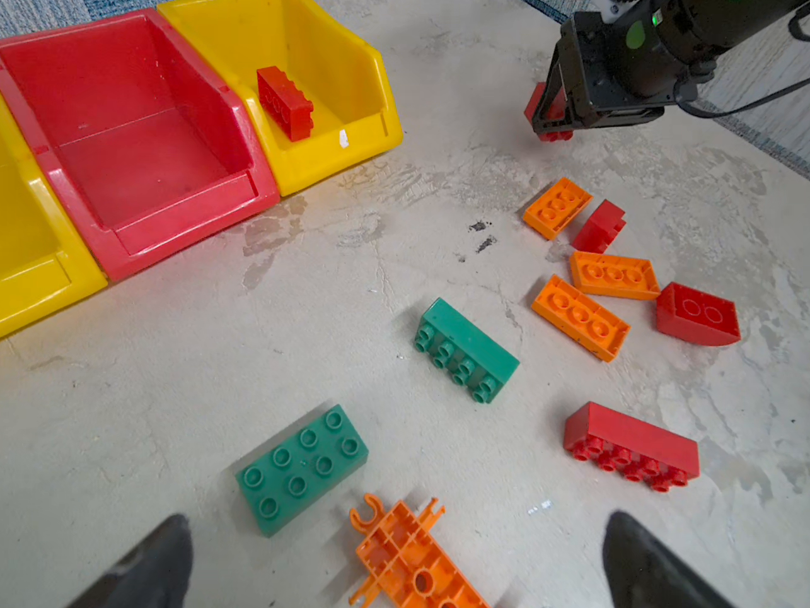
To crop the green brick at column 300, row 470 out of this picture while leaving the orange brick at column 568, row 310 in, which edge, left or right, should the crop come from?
Left.

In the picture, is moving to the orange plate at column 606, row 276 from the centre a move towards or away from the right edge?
Towards.

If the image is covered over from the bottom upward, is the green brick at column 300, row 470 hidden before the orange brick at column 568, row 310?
Yes.

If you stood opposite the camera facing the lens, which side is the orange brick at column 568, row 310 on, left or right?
Left.

